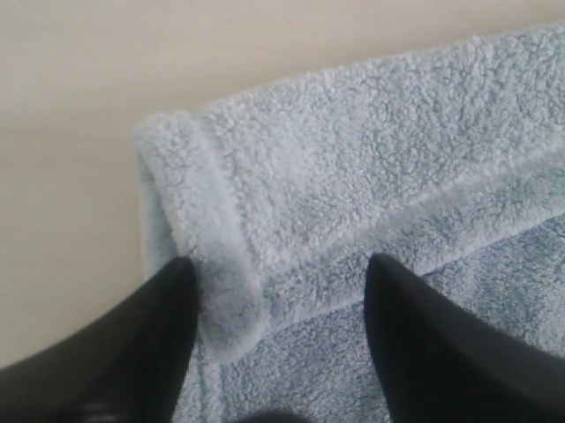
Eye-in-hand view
Depth estimate for point (234,366), please. Report lengths in cm. No need to be exact. -> 14 cm.
Depth estimate for point (305,132), please. Report lengths in cm. No need to be exact. -> 14 cm.
Depth estimate for point (330,215), please. Report lengths in cm. No need to be exact. -> 14 cm.
Depth estimate for point (350,121), please. Report lengths in cm. No need to be exact. -> 15 cm.
Depth estimate for point (26,182), please. Report lengths in cm. No need to be exact. -> 16 cm.
Depth estimate for point (423,218), please. Report lengths in cm. No need to be exact. -> 14 cm.
